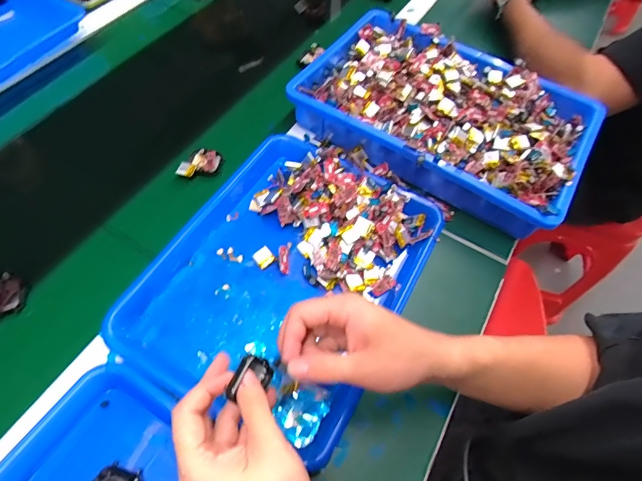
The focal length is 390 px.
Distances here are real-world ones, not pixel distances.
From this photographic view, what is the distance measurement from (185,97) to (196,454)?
4.642 ft

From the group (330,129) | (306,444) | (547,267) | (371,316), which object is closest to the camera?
(371,316)

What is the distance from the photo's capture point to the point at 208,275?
429mm

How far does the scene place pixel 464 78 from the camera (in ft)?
1.860

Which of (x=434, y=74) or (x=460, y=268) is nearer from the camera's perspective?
(x=460, y=268)

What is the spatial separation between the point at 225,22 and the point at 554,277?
1332 millimetres

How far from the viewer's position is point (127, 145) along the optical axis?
1.424 metres

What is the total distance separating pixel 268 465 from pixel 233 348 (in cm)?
16.2

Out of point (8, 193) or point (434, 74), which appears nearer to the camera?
point (434, 74)

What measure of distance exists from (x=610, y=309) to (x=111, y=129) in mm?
2157

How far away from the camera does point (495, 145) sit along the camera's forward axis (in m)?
0.509

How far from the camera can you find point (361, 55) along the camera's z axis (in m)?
0.577

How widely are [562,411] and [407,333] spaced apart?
14.1 centimetres

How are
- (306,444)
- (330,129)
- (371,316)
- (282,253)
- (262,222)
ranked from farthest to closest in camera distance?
(330,129) > (262,222) > (282,253) > (306,444) > (371,316)

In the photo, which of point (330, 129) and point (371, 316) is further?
point (330, 129)

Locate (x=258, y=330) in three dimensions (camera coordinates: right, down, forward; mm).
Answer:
(-64, 94, 400)

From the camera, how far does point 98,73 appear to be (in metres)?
0.692

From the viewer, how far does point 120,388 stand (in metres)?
0.350

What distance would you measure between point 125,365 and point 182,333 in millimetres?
59

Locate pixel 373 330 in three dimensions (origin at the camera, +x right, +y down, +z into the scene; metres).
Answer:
(0.039, 0.067, 0.290)

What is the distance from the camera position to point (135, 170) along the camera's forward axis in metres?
1.456

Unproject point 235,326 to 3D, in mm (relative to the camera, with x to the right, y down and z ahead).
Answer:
(-88, 89, 398)

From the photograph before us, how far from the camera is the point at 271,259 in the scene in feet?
1.446
